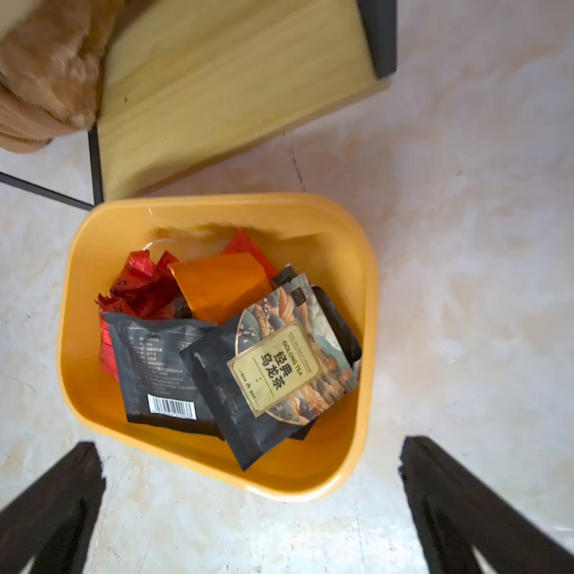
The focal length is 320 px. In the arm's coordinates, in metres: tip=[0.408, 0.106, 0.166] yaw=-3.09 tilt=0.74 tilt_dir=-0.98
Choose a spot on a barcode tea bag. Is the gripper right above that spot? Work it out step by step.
Barcode tea bag: at (162, 399)
Going straight down, the gripper lands at: (331, 399)
Gap right in the picture ≈ -0.114 m
Gap up in the picture ≈ -0.006 m
Picture right, in the arm's axes = (cos(yaw), sin(yaw)) = (cos(-3.09), sin(-3.09)) = (-0.999, -0.052)
Picture up, in the arm's axes = (-sin(yaw), cos(yaw)) = (0.052, -0.999)
Move = gap right × picture right + gap up × picture up = -0.114 × (-0.999, -0.052) + (-0.006) × (0.052, -0.999) = (0.114, 0.012) m
Goal = tip + move = (0.408, 0.106) + (0.114, 0.012) = (0.522, 0.118) m
Distance to move = √(0.114² + 0.012²) = 0.115 m
Lined up (within 0.02 m)? 0.115 ≥ 0.02, so no
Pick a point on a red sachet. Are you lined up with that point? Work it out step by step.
Red sachet: at (242, 244)
Going straight down, the gripper lands at: (331, 399)
Gap right in the picture ≈ -0.062 m
Gap up in the picture ≈ 0.099 m
Picture right, in the arm's axes = (cos(yaw), sin(yaw)) = (cos(-3.09), sin(-3.09)) = (-0.999, -0.052)
Picture up, in the arm's axes = (-sin(yaw), cos(yaw)) = (0.052, -0.999)
Move = gap right × picture right + gap up × picture up = -0.062 × (-0.999, -0.052) + 0.099 × (0.052, -0.999) = (0.067, -0.096) m
Goal = tip + move = (0.408, 0.106) + (0.067, -0.096) = (0.475, 0.010) m
Distance to move = √(0.067² + (-0.096)²) = 0.117 m
Lined up (within 0.02 m)? 0.117 ≥ 0.02, so no
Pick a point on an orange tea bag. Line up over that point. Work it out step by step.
Orange tea bag: at (223, 283)
Going straight down, the gripper lands at: (331, 399)
Gap right in the picture ≈ -0.065 m
Gap up in the picture ≈ 0.068 m
Picture right, in the arm's axes = (cos(yaw), sin(yaw)) = (cos(-3.09), sin(-3.09)) = (-0.999, -0.052)
Picture up, in the arm's axes = (-sin(yaw), cos(yaw)) = (0.052, -0.999)
Move = gap right × picture right + gap up × picture up = -0.065 × (-0.999, -0.052) + 0.068 × (0.052, -0.999) = (0.068, -0.065) m
Goal = tip + move = (0.408, 0.106) + (0.068, -0.065) = (0.476, 0.041) m
Distance to move = √(0.068² + (-0.065)²) = 0.094 m
Lined up already (within 0.02 m)? 0.094 ≥ 0.02, so no
